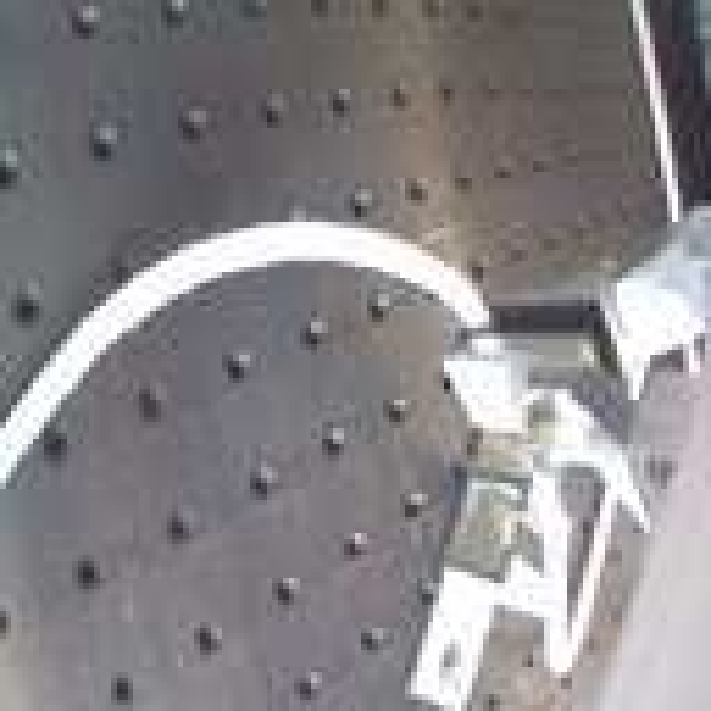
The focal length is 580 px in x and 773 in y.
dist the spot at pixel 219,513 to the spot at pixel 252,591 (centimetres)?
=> About 2.0 cm apart.
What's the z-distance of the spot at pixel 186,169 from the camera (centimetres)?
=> Around 14.5 cm.
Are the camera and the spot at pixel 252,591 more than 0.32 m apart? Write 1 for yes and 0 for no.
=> 0
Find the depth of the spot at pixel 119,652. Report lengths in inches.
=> About 5.1 in.
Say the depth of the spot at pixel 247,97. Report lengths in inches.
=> Roughly 6.1 in from the viewpoint.
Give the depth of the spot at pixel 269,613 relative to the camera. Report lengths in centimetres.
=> I'd estimate 15.6 cm.
